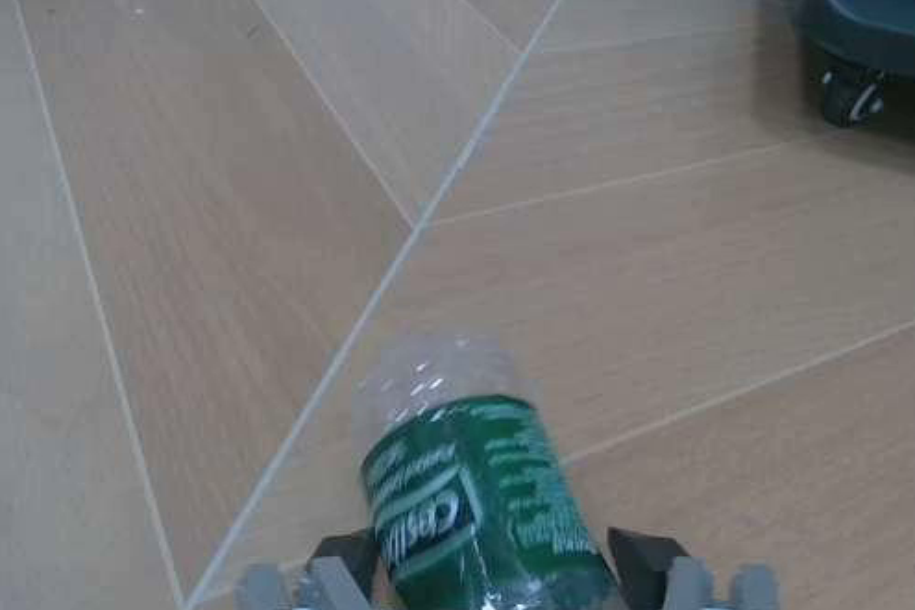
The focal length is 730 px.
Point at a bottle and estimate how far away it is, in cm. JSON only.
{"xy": [479, 531], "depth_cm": 18.5}
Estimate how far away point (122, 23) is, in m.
0.43
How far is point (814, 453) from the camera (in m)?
0.28
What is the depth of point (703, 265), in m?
0.34
